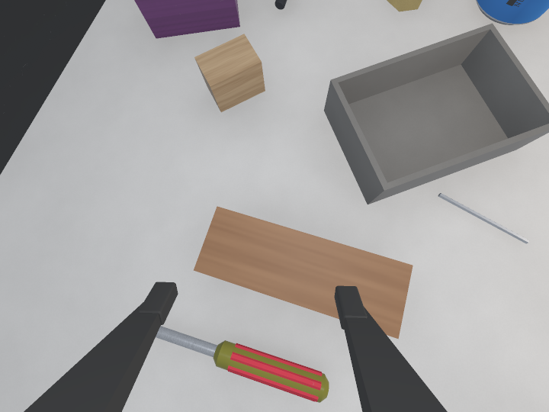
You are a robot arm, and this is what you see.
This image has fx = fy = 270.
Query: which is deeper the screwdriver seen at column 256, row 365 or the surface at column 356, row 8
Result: the surface at column 356, row 8
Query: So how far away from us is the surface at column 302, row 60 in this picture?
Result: 21.2 cm
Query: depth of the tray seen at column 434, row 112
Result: 19.3 cm
